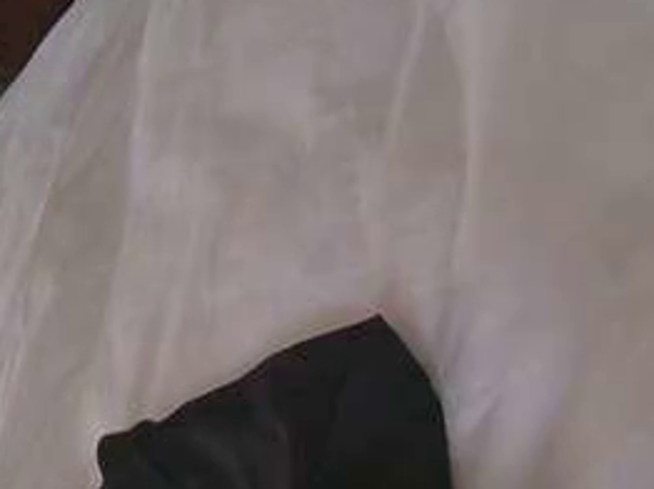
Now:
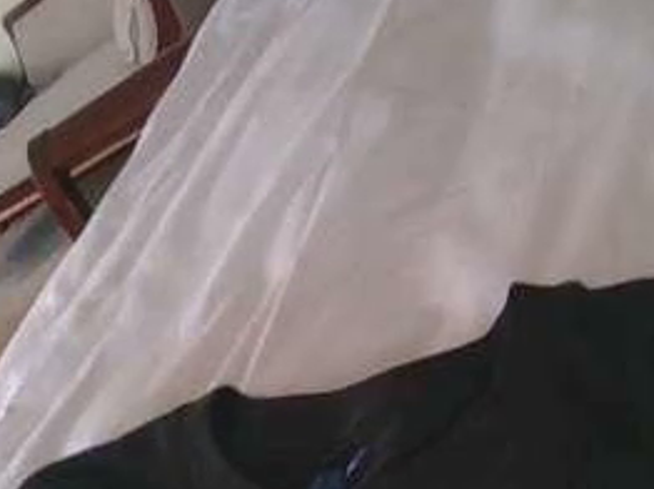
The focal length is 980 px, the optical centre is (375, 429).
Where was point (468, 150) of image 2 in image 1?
[106, 304]
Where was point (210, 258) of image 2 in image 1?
out of view
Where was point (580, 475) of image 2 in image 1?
out of view
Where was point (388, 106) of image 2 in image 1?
[55, 274]
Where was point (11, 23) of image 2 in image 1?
out of view
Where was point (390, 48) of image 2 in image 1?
[56, 216]
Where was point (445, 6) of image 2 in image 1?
[92, 162]
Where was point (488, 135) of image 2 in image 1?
[117, 285]
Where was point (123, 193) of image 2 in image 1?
out of view
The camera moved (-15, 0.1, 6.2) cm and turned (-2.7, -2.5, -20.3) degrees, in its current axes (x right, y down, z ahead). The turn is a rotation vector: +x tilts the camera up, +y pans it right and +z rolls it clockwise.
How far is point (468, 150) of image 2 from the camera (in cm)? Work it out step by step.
Same point in image 1: (106, 304)
Lens distortion: small
With the camera's turn undone = (106, 304) rotated by (2.7, 2.5, 20.3) degrees = (216, 181)
Disparity in x = 216 − 468 = -252 px
Pixels from centre = 216 − 375 = -159 px
Depth = (focal length × move right − pixels from centre × move ahead) / disparity = (980 × (-15) − (-159) × 6.2) / (-252) = (-14700 − (-985.8)) / (-252) = -13714.2 / (-252) = 54.4 cm
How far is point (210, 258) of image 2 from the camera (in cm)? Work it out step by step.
Same point in image 1: out of view, so can't triangulate
Depth ≈ 65.3 cm
